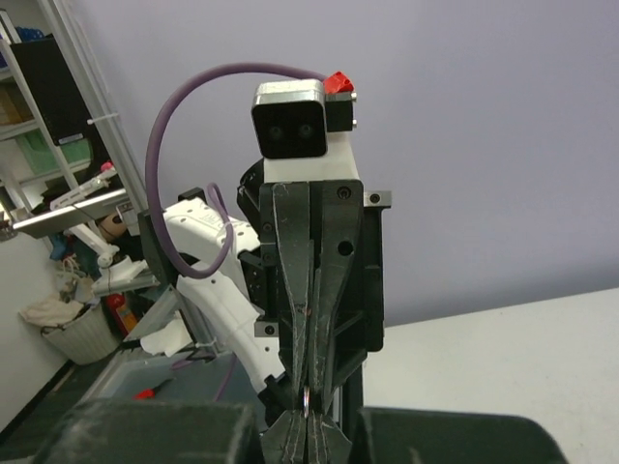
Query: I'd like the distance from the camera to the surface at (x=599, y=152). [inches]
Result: 24.9
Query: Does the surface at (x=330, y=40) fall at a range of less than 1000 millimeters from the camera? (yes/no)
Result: Yes
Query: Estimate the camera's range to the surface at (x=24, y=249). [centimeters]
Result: 210.1
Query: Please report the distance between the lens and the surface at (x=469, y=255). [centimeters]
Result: 73.5
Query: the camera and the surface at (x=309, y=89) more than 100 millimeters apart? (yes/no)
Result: Yes
